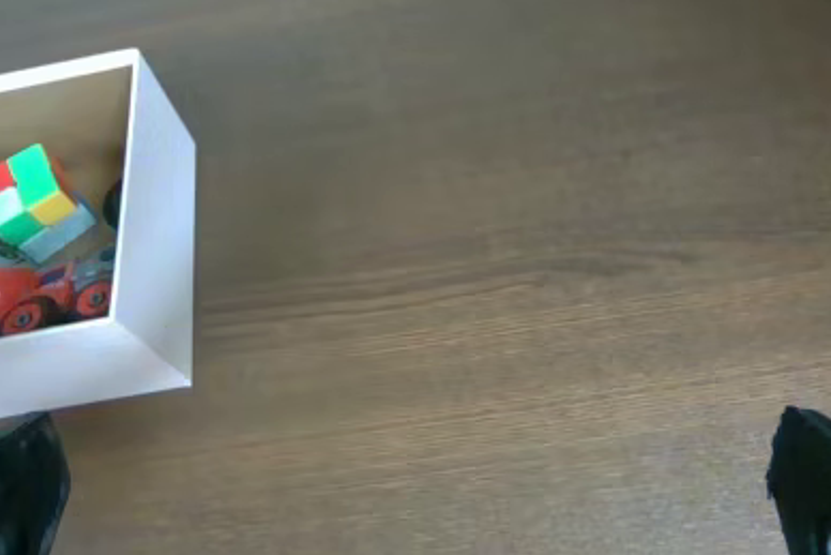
For the fingertips to be even with the toy car located at (5,298), the arm must advance 10.9 in.
The distance separating the multicoloured cube from the fingertips is 17.0 in.
To bring the tool in line with the toy car located at (5,298), nudge it left.
